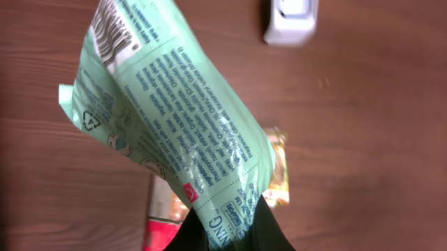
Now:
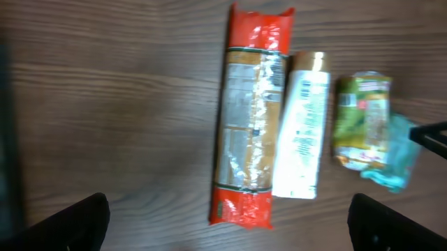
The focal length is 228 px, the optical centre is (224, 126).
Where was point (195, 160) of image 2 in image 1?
[135, 196]
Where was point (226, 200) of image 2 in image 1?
[156, 230]
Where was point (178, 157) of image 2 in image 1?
[121, 193]
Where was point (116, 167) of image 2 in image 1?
[67, 201]
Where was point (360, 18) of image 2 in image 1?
[270, 91]
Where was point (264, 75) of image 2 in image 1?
hidden
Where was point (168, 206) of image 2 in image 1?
[108, 237]
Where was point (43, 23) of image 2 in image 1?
[27, 87]
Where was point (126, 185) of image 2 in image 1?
[73, 217]
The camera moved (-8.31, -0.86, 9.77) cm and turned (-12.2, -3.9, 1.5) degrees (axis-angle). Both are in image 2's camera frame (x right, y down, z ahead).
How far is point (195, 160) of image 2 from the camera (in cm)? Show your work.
In image 1: (135, 196)
Lens distortion: small
Without the rotation = (135, 196) rotated by (12.2, 3.9, -1.5) degrees = (157, 146)
Disparity in x = 157 − 195 = -38 px
Pixels from centre = 157 − 224 = -67 px
Depth = (focal length × move right − pixels from centre × move ahead) / disparity = (228 × (-8.31) − (-67) × 9.77) / (-38) = (-1894.68 − (-654.59)) / (-38) = -1240.09 / (-38) = 32.6 cm
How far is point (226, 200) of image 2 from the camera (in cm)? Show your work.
In image 1: (156, 230)
Lens distortion: small
Without the rotation = (156, 230) rotated by (12.2, 3.9, -1.5) degrees = (179, 176)
Disparity in x = 179 − 226 = -47 px
Pixels from centre = 179 − 224 = -45 px
Depth = (focal length × move right − pixels from centre × move ahead) / disparity = (228 × (-8.31) − (-45) × 9.77) / (-47) = (-1894.68 − (-439.65)) / (-47) = -1455.03 / (-47) = 31.0 cm
